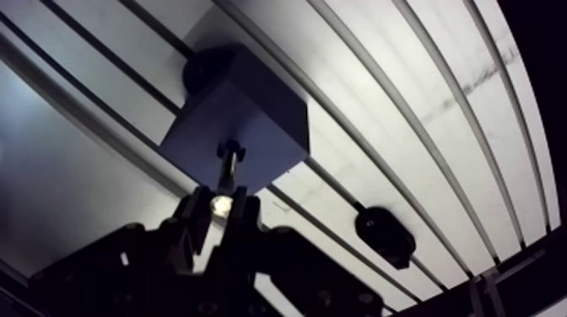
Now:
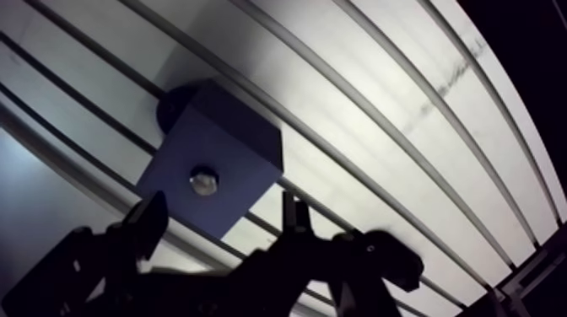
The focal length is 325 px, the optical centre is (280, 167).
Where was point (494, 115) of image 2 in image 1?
[510, 121]
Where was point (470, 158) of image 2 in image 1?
[479, 155]
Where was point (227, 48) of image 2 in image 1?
[263, 14]
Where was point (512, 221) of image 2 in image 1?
[505, 219]
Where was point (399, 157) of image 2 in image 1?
[413, 144]
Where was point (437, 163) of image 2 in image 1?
[448, 155]
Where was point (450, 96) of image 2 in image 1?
[473, 96]
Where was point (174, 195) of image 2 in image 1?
[194, 160]
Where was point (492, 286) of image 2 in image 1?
[474, 274]
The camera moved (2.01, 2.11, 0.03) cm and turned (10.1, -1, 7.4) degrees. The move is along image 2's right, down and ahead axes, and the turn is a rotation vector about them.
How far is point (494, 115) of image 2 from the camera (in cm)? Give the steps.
Same point in image 1: (510, 121)
Lens distortion: too large to triangulate
Depth ≈ 26.3 cm
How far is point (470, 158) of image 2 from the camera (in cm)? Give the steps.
Same point in image 1: (479, 155)
Lens distortion: too large to triangulate
Depth ≈ 28.5 cm
